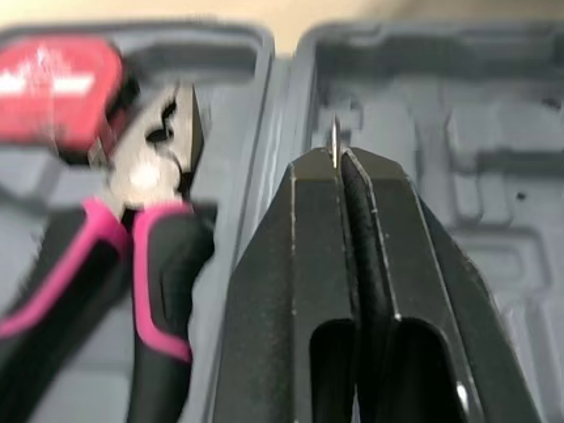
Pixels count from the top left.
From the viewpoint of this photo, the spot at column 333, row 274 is six centimetres away.
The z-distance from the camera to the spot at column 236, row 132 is seventeen centimetres.
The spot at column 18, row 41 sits twenty-one centimetres from the camera.
